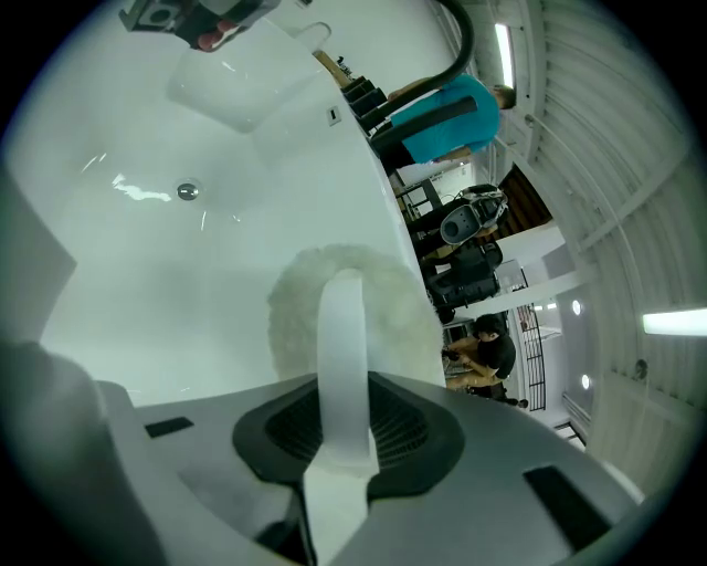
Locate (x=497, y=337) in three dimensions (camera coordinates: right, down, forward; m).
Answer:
(1.278, 0.450, 1.184)

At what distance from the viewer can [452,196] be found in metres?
4.315

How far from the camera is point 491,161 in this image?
8.313 feet

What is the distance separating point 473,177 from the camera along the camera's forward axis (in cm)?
357.9

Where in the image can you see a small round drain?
(189,191)

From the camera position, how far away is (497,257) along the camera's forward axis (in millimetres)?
1272

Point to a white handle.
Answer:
[340, 366]

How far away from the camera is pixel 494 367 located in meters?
1.138

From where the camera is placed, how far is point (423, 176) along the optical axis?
366.8cm

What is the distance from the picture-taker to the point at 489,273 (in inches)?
52.99

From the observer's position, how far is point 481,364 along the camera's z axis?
1263mm
